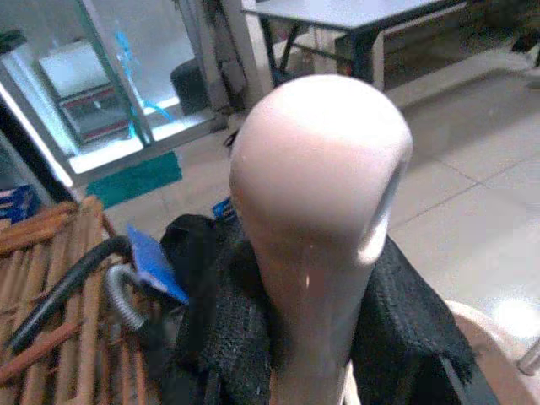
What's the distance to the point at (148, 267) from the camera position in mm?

The camera is 769 millimeters from the point at (148, 267).

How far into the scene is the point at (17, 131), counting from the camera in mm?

It's 1328 millimeters away.

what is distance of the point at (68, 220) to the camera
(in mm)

That's 773 millimeters.

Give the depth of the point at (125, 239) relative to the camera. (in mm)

771 millimeters.

